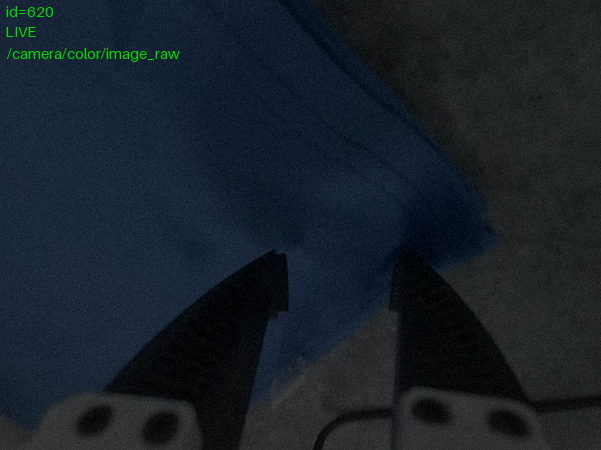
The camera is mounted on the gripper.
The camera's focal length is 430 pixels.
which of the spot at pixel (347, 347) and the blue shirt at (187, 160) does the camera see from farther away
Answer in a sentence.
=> The farther one is the spot at pixel (347, 347).
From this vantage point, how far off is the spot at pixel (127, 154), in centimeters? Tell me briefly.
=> Depth: 12.4 centimetres.
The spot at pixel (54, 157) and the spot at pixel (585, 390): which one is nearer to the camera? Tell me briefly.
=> The spot at pixel (54, 157).
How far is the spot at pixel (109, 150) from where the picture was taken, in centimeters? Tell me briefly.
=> Somewhere near 12.4 centimetres.
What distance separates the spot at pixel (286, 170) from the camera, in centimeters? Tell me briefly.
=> Depth: 12.1 centimetres.
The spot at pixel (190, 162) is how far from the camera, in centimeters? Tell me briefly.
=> Around 12.4 centimetres.
